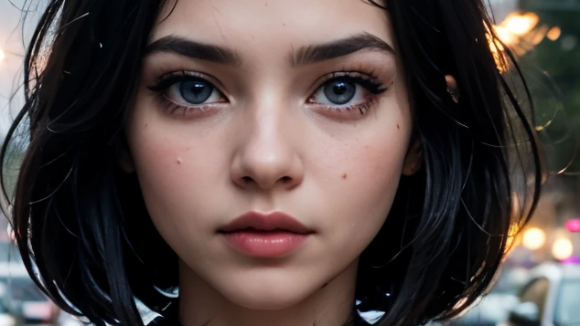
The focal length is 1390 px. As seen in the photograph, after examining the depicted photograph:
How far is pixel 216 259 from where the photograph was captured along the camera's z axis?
1665 mm

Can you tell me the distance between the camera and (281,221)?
1.65 m

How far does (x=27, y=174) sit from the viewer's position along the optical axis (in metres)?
1.93

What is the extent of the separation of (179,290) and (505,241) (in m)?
0.48

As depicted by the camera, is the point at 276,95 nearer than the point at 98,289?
Yes

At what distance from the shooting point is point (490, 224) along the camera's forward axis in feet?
6.53

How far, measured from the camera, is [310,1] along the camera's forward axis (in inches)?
67.2

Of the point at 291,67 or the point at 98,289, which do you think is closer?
the point at 291,67

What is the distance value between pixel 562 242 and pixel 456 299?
186 ft

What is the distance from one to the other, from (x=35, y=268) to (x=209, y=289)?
1.20ft

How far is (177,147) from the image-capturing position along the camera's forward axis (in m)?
1.69

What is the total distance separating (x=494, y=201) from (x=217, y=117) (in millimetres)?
494

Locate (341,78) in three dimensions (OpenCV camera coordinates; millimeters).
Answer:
(64, -106, 1745)

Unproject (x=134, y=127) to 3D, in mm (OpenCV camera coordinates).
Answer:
(-196, -45, 1756)

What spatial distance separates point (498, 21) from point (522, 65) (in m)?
0.24

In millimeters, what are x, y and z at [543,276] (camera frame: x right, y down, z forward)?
(2282, 1021, 12570)

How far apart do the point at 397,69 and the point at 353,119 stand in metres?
0.10

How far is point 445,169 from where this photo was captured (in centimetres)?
192

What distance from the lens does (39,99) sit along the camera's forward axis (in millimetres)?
1955

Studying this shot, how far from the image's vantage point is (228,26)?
170cm
